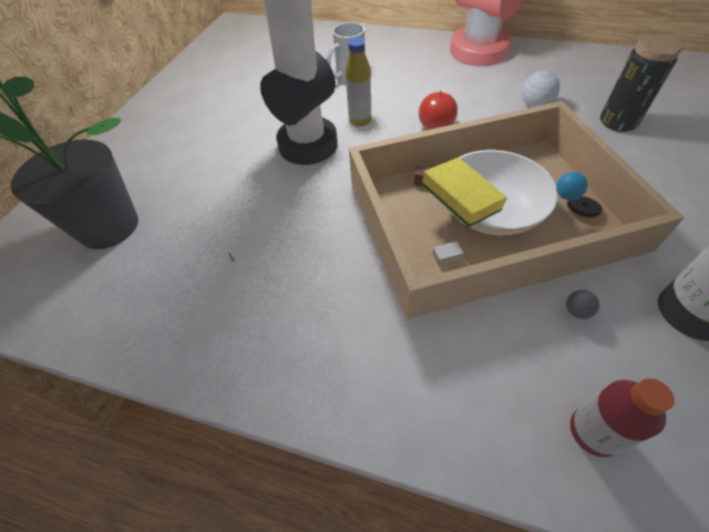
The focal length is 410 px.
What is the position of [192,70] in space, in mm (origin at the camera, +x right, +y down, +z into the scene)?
(-405, -488, 1015)

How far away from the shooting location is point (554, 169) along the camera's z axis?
2.410 ft

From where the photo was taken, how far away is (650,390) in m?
0.373

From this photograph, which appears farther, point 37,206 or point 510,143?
point 510,143

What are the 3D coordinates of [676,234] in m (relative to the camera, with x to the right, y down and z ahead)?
(0.505, -0.050, 0.638)

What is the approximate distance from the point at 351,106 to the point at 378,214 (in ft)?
1.082

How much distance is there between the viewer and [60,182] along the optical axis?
58.9cm

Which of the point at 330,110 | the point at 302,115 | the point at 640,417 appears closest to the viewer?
the point at 640,417

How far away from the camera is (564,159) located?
74.6cm

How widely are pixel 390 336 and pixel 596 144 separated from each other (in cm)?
46.6

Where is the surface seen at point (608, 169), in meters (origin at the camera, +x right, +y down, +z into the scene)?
(0.407, -0.155, 0.652)

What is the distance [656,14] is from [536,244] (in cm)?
71.6

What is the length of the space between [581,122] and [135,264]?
78.1 centimetres

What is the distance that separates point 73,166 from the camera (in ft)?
1.995

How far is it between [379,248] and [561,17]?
796 millimetres

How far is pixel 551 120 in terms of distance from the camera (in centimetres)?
74.5

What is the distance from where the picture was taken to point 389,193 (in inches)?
28.32

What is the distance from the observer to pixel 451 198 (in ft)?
1.950

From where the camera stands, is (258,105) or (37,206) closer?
(37,206)

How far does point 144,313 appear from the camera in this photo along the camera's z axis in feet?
1.976

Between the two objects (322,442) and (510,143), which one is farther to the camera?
(510,143)

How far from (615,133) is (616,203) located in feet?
0.733

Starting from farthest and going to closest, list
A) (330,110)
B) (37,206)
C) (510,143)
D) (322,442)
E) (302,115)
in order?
(330,110)
(510,143)
(302,115)
(37,206)
(322,442)
